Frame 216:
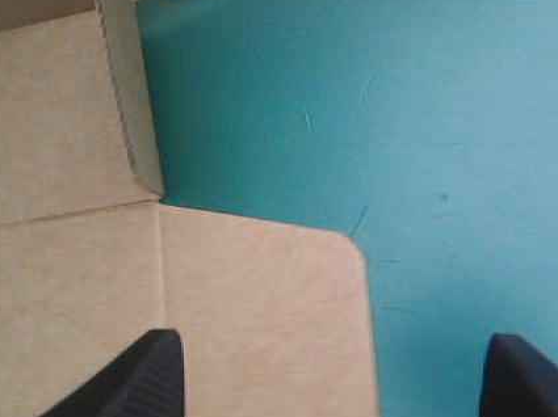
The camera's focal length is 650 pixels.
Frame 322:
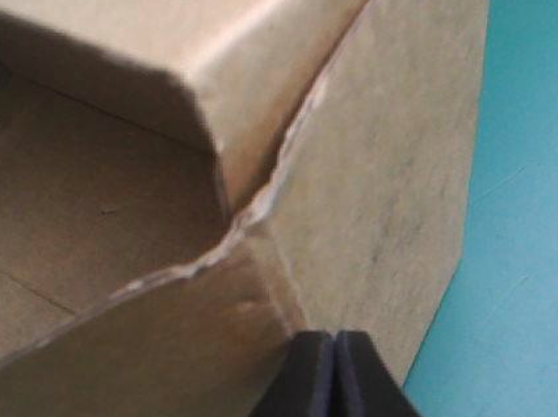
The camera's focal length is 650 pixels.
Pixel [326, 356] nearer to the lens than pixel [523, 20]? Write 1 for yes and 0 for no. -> 1
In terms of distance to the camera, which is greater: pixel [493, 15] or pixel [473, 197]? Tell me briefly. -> Farther: pixel [493, 15]
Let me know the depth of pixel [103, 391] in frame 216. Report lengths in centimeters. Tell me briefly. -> About 9.6 cm from the camera.
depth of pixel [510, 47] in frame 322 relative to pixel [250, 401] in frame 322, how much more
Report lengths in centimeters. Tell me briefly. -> Estimated 20.9 cm.
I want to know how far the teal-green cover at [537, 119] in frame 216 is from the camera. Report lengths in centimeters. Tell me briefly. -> Looks like 28.2 cm.
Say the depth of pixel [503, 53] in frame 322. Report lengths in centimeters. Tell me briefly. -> 32.8 cm.
